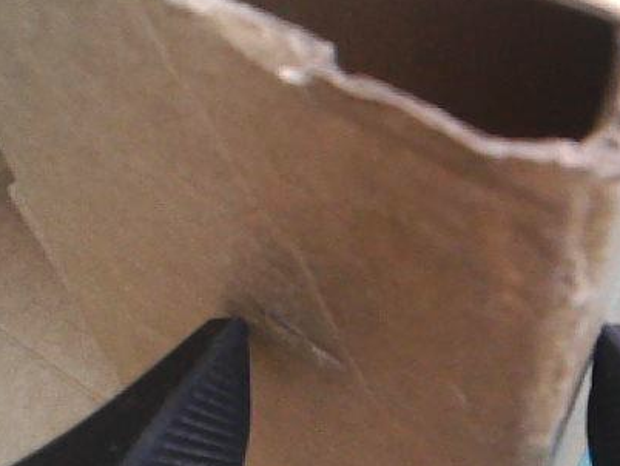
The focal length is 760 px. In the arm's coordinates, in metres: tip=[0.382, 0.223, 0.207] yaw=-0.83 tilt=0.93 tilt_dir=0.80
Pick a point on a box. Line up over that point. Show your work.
Box: pixel (394, 107)
Spot straight below the gripper: (420, 375)
Gap right in the picture ≈ 0.001 m
Gap up in the picture ≈ 0.006 m
Picture right, in the arm's axes = (cos(yaw), sin(yaw)) = (cos(-0.83), sin(-0.83)) = (0.675, -0.738)
Picture up, in the arm's axes = (-sin(yaw), cos(yaw)) = (0.738, 0.675)
Move = gap right × picture right + gap up × picture up = 0.001 × (0.675, -0.738) + 0.006 × (0.738, 0.675) = (0.005, 0.003) m
New position = tip + move = (0.382, 0.223) + (0.005, 0.003) = (0.387, 0.226) m
Length of the move = √(0.005² + 0.003²) = 0.006 m
Lined up to begin with (within 0.02 m)? 0.006 < 0.02, so yes
